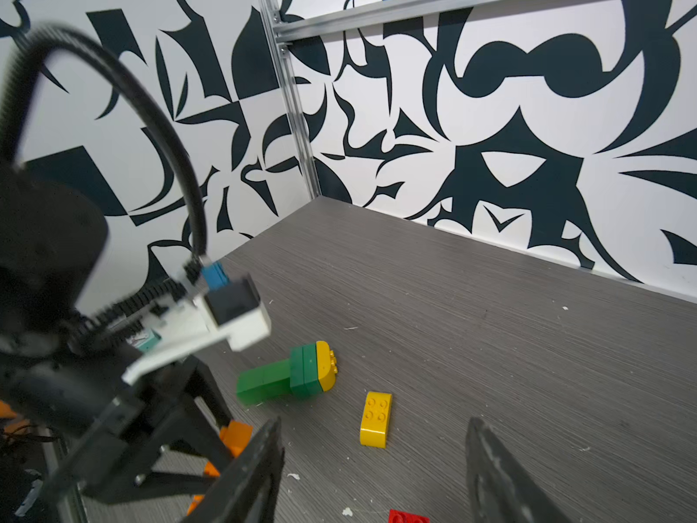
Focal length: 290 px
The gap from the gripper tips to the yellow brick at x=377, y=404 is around 29.9 centimetres.
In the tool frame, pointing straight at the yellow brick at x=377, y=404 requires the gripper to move down.
